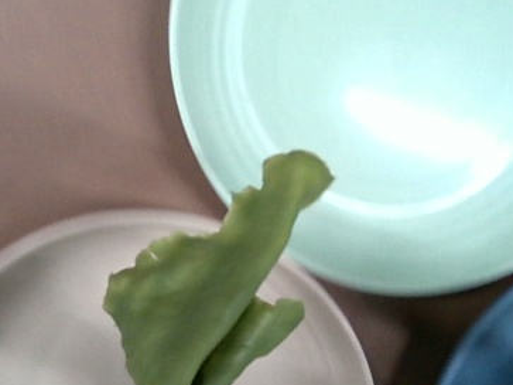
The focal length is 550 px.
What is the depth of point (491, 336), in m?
0.236
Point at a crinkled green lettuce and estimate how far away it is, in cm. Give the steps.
Pixel: (191, 319)
Opposite edges: (131, 377), (328, 172)
Size in pixels = √((328 − 131)² + (377 − 172)²) = 284 px
Actual size ≈ 6.9 cm
Distance = focal length × actual size / size in pixels = 550 × 6.9 / 284 = 13.4 cm
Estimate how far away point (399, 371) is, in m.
0.259
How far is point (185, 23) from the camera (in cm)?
20.7
